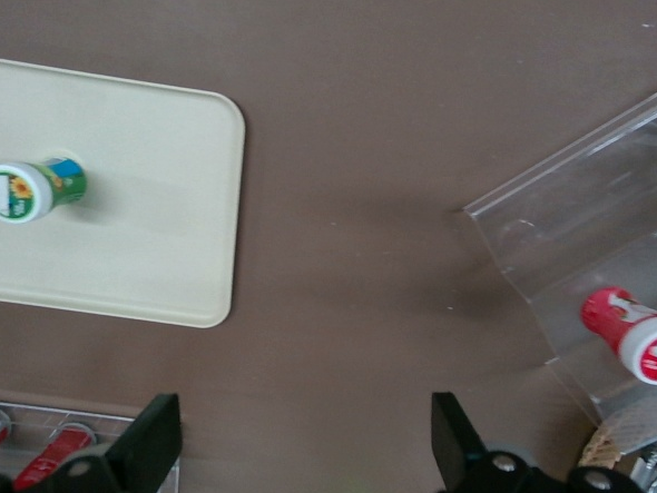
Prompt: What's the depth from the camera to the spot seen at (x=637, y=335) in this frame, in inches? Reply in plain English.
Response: 13.3 inches, roughly.

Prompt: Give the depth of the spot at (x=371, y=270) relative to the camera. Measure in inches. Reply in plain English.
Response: The camera is 19.7 inches from the spot at (x=371, y=270).

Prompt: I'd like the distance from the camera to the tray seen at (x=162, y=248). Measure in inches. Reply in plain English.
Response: I'd say 19.3 inches.

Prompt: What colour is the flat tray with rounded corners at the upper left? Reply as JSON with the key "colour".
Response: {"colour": "off-white"}

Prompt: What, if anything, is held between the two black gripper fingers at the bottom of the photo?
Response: Nothing is held between the gripper fingers.

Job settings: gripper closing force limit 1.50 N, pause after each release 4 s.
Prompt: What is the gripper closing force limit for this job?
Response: The gripper closing force limit is 1.50 N.

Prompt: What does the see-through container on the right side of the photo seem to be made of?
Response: It seems to be made of clear plastic.

